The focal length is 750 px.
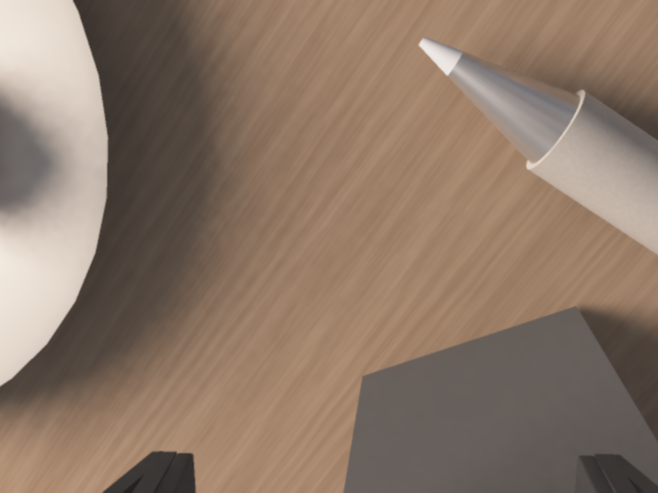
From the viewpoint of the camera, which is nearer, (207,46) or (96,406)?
(207,46)

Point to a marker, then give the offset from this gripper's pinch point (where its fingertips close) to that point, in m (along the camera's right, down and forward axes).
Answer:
(643, 189), offset (0.053, -0.042, 0.046)

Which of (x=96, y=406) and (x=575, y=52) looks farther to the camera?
(x=96, y=406)

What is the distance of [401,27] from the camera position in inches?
6.16

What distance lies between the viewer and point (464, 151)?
162 mm

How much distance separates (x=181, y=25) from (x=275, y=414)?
0.302 ft

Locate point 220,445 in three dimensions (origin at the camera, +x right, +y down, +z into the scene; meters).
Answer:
(-0.027, 0.049, 0.187)

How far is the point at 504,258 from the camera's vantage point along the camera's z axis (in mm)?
167

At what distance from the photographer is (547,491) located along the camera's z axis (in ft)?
0.359

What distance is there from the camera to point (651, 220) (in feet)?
0.471

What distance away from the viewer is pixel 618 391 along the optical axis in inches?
4.99

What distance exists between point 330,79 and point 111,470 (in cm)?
11.2

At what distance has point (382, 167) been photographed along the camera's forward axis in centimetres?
16.5

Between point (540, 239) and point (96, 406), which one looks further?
point (96, 406)

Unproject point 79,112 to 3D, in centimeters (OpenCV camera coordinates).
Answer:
(-5.0, -2.7, 15.5)

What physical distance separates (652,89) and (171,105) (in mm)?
102

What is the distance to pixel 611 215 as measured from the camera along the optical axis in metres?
0.147
